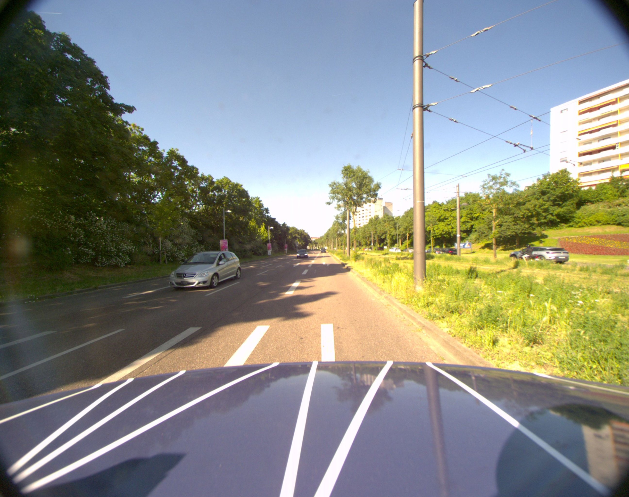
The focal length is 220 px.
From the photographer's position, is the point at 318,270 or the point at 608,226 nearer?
the point at 318,270

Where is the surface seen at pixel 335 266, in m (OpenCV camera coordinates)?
(1.79, 1.37, 20.12)

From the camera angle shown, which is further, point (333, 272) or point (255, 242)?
point (255, 242)

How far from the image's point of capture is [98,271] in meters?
13.8

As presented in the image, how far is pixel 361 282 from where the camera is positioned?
33.6ft

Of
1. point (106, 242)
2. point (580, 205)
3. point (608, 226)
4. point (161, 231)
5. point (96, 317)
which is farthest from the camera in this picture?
point (580, 205)

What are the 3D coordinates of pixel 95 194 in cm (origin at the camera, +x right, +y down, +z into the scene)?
(-1063, -274, 1065)

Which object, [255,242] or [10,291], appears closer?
[10,291]

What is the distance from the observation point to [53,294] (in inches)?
345

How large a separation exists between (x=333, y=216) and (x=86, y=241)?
1003 inches

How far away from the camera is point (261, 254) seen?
4641 centimetres

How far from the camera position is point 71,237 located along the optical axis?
12.9m

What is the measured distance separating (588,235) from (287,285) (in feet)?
151

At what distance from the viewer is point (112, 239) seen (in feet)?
51.8

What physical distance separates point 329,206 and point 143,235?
1687 centimetres

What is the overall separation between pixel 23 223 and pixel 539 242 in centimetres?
5498

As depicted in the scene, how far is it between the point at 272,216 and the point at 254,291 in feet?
178

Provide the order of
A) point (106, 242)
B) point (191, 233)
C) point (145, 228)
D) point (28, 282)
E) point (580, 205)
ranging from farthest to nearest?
point (580, 205)
point (191, 233)
point (145, 228)
point (106, 242)
point (28, 282)

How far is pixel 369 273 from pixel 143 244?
65.3 ft

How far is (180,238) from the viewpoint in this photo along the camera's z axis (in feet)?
75.0

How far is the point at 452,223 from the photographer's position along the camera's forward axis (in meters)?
46.9

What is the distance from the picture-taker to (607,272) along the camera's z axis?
10.8 metres

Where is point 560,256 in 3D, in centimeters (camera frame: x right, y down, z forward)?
(2068, 44, 1867)
